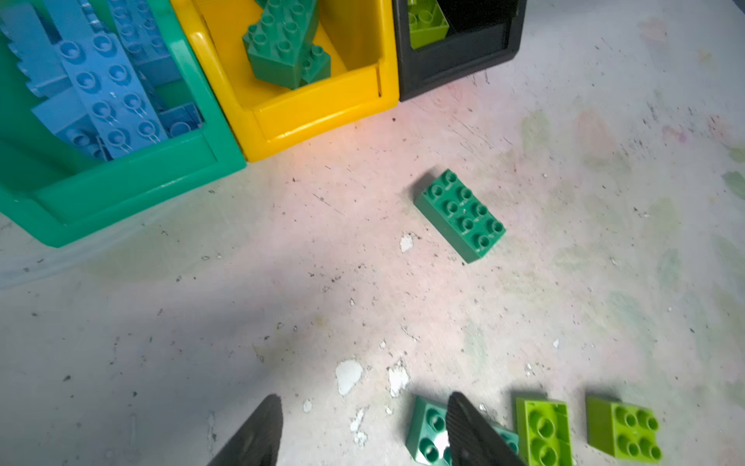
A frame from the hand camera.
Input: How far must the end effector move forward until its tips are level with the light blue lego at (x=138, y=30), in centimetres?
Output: 18.7 cm.
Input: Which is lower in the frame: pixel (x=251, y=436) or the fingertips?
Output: Pixel (x=251, y=436).
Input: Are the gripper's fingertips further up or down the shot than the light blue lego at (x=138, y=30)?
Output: Down.
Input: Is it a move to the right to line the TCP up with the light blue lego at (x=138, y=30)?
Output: No.
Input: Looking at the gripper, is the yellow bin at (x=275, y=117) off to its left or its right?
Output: Left.
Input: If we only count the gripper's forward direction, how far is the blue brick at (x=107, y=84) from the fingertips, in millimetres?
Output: 120 mm.
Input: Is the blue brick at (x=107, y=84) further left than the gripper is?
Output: Yes.
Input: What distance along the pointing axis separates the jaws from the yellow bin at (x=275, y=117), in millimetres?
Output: 129 mm.
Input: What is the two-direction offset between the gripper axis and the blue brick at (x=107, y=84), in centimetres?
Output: 14.8 cm to the left, 10.2 cm up.
